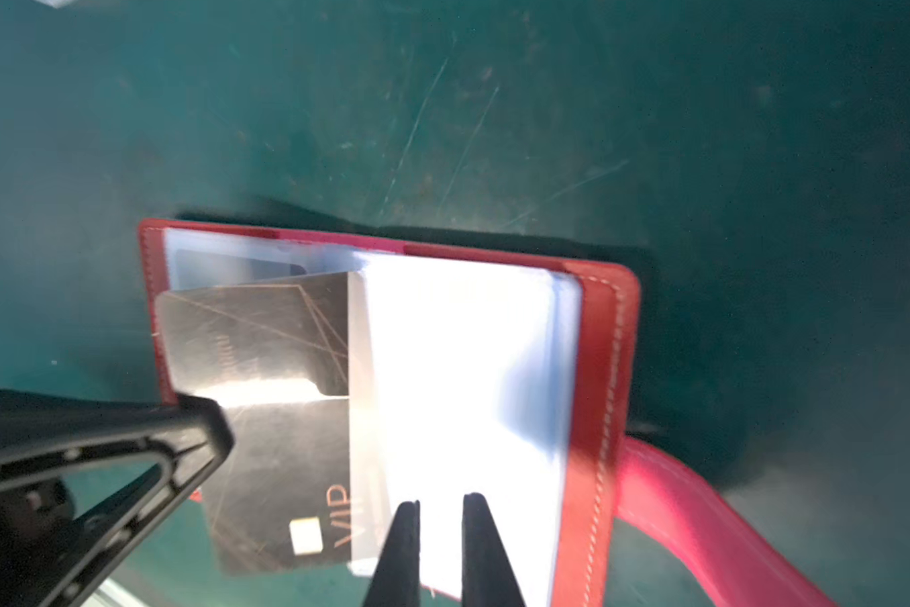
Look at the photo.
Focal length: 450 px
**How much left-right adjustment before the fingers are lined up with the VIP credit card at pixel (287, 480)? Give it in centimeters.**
3.9 cm to the left

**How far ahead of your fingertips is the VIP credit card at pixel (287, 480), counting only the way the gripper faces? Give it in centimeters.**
~3.0 cm

